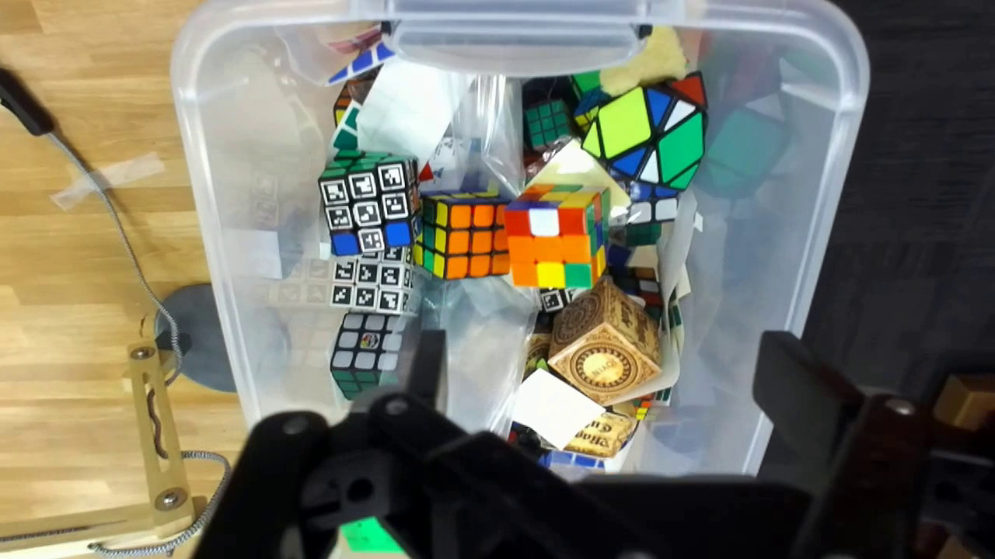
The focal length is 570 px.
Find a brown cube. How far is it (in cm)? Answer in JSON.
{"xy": [606, 355], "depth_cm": 40.2}
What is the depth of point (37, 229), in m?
0.581
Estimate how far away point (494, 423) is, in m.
0.424
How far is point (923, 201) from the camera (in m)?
1.344
